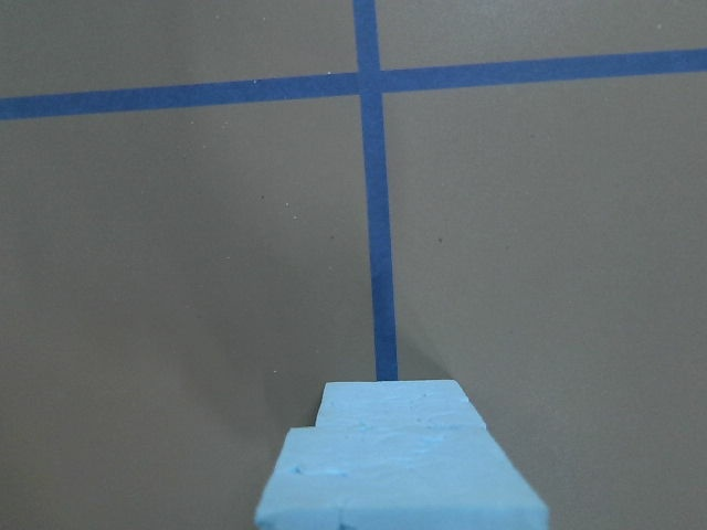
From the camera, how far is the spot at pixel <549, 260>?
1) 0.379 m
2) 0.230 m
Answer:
2
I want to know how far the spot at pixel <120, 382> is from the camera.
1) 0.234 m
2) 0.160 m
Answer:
1
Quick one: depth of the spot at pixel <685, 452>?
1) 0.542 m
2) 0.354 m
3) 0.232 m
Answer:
3
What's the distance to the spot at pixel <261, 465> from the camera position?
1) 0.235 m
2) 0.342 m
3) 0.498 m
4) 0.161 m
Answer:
1
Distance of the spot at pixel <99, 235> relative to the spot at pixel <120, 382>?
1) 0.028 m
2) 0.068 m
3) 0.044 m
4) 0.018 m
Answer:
2
